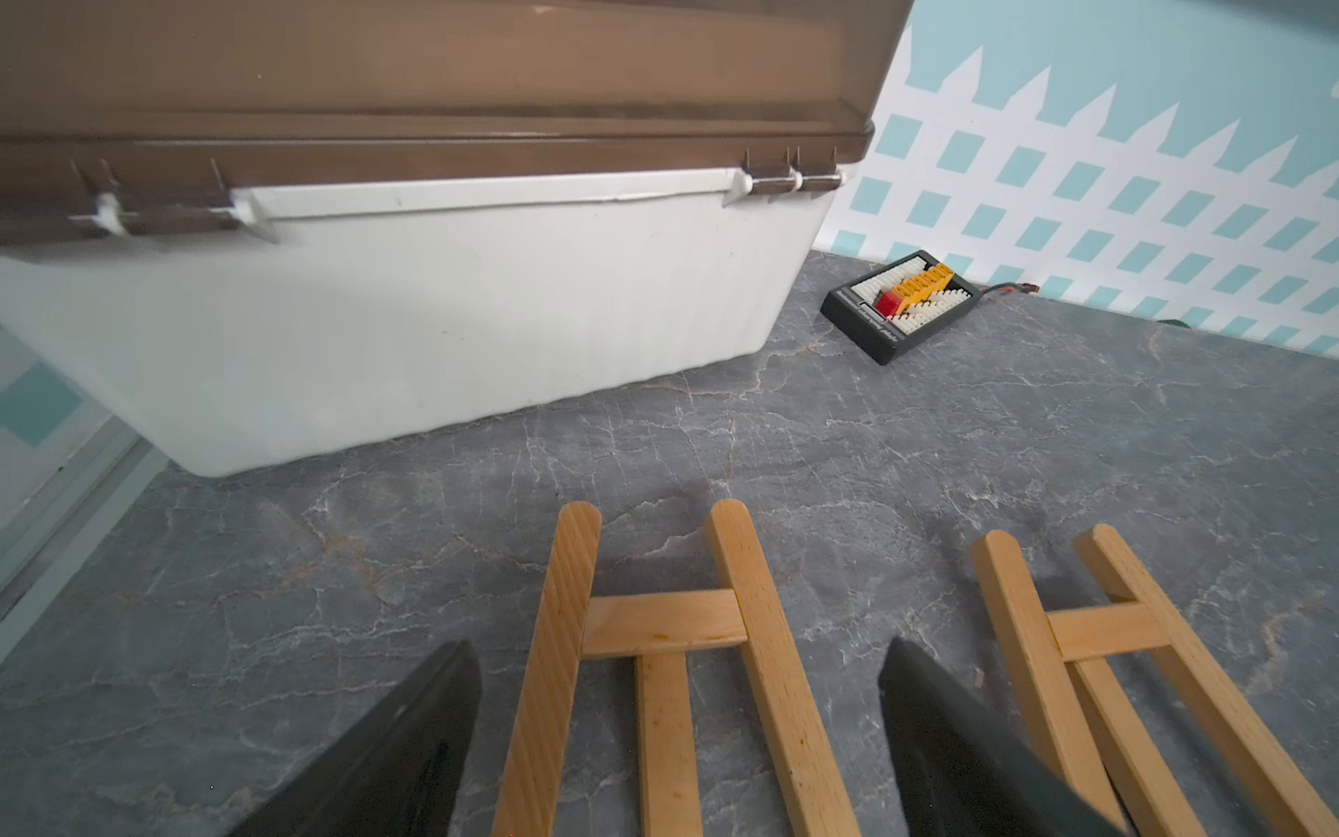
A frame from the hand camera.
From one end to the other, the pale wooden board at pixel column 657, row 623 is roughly 6 cm.
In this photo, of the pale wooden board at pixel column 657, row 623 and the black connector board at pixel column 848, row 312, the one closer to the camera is the pale wooden board.
